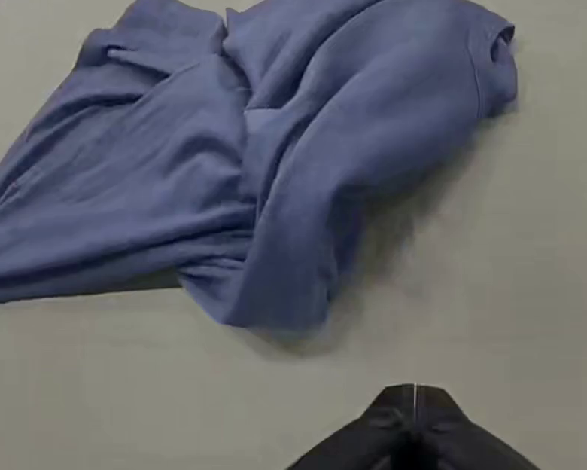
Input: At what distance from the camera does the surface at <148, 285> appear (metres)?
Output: 0.267 metres.
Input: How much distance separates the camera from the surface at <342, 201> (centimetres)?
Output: 22.1 centimetres.
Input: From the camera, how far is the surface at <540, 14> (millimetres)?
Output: 281 millimetres.
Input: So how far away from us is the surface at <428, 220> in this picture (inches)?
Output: 8.8 inches.
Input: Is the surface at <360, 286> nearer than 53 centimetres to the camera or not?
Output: Yes.
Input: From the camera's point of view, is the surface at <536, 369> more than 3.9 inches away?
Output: Yes.
